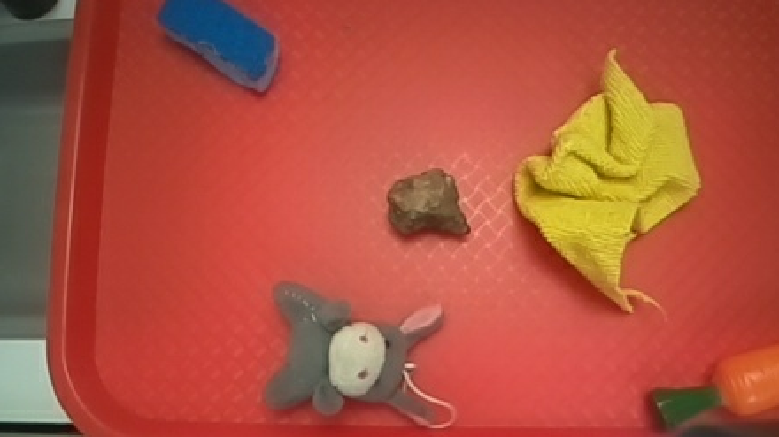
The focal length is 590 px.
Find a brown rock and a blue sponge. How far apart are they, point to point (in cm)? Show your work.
Brown rock: at (425, 200), depth ~ 26.7 cm
Blue sponge: at (218, 30), depth ~ 28.4 cm
Offset in the image plane ~ 13.7 cm
Depth offset = 28.4 - 26.7 = 1.7 cm
Straight-line distance = sqrt(offset in the image plane**2 + depth offset**2) = sqrt(13.7**2 + 1.7**2) = 13.8 cm
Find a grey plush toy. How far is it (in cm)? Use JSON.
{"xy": [344, 356], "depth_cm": 25.4}
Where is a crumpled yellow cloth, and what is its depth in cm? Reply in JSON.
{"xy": [611, 183], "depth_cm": 27.6}
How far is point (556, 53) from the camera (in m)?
0.305
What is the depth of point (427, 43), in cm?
30.5
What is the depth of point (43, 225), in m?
0.307
